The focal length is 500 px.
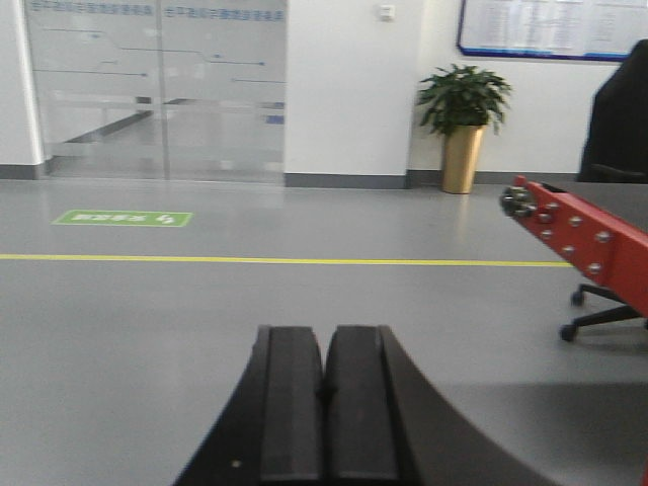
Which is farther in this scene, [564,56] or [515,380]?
[564,56]

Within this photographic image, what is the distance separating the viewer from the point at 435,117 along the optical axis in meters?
3.638

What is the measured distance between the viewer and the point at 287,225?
2.961 m

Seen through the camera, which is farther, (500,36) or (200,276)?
(500,36)

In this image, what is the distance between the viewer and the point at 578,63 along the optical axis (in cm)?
381.7

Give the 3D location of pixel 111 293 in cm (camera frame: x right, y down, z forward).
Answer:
(-89.0, 27.1, 207.8)

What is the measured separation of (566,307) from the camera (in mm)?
2135

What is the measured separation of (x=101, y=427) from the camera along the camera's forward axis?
1354mm

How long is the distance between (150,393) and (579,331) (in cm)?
157.5

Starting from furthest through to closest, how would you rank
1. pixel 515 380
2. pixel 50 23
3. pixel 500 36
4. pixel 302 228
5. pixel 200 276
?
pixel 500 36, pixel 50 23, pixel 302 228, pixel 200 276, pixel 515 380

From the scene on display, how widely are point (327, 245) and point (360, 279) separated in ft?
1.436

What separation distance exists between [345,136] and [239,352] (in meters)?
2.301

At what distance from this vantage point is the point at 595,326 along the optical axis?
1994mm

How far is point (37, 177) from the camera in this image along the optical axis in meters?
3.662

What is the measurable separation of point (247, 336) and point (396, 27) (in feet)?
8.362

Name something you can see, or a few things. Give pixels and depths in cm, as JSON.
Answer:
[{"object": "red bolted bar", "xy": [587, 238], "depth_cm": 87.9}]

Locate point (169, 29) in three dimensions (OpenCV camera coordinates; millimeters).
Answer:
(-1074, -1356, 3429)

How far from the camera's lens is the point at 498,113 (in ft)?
11.871
